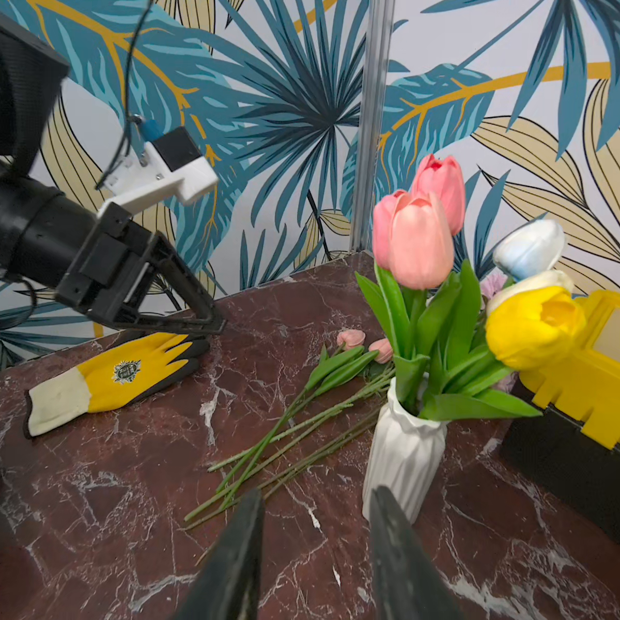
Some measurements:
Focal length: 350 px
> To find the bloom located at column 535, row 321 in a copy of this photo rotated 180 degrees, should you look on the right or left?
Left
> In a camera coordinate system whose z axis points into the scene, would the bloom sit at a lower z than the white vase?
Yes
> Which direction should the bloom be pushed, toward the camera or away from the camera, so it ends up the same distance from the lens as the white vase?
Away from the camera
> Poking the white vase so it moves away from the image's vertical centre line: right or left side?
Left
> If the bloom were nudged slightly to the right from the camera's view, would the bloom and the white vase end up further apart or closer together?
Further apart
